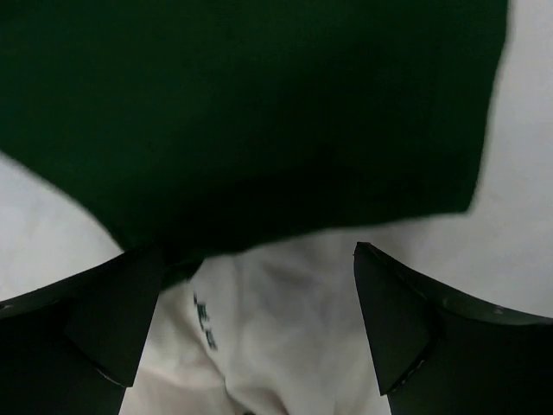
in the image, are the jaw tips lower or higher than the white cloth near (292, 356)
higher
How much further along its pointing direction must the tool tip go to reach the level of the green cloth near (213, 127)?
1.4 inches
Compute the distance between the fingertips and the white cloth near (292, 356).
3.8 inches
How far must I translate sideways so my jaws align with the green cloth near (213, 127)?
0.7 inches left
